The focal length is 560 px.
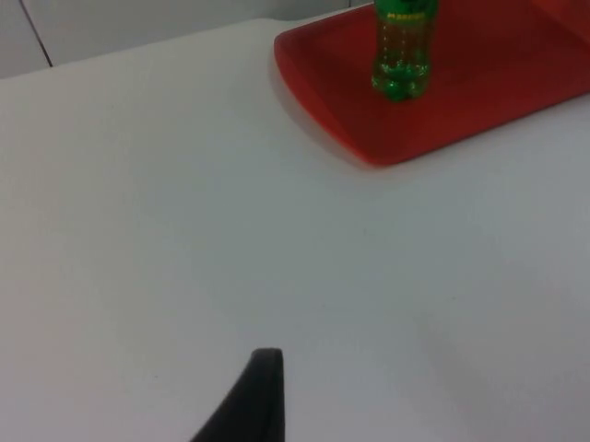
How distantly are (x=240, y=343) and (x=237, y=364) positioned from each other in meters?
0.02

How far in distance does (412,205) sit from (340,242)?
3.11 inches

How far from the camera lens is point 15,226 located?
1.766ft

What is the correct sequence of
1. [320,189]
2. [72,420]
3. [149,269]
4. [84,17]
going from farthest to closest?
1. [84,17]
2. [320,189]
3. [149,269]
4. [72,420]

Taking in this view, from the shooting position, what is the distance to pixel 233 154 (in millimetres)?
584

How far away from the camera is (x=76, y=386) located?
43.0cm

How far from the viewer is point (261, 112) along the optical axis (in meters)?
0.62

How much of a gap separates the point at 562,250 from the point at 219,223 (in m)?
0.30

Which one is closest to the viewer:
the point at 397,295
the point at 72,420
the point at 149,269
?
the point at 72,420

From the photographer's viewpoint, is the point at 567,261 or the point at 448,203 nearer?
the point at 567,261

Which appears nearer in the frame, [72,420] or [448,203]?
[72,420]

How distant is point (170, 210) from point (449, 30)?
16.21 inches

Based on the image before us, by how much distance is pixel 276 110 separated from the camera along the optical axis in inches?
24.59

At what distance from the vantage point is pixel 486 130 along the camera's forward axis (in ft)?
1.91

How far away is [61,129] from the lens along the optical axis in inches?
24.72

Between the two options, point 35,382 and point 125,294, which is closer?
point 35,382

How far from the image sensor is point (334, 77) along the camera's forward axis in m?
0.65

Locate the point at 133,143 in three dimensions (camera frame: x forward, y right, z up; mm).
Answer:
(605, -176, 94)

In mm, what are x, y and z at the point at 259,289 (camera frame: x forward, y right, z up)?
(474, -33, -49)

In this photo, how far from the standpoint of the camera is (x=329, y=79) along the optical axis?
644 millimetres

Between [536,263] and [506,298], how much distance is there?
46mm

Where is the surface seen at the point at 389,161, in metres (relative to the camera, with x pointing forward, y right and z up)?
(0.551, 0.089, 0.068)

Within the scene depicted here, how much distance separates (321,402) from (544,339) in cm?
17.5
